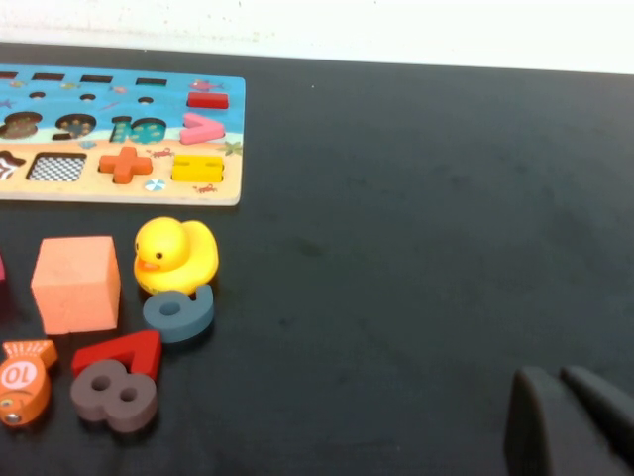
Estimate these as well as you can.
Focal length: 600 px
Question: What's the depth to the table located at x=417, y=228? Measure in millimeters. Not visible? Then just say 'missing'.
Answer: 358

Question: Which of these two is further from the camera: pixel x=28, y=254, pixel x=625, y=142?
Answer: pixel x=625, y=142

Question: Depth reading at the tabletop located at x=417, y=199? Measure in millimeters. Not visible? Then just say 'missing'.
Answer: 380

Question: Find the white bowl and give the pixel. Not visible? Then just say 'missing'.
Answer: missing

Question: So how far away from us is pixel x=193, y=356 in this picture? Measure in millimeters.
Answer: 271

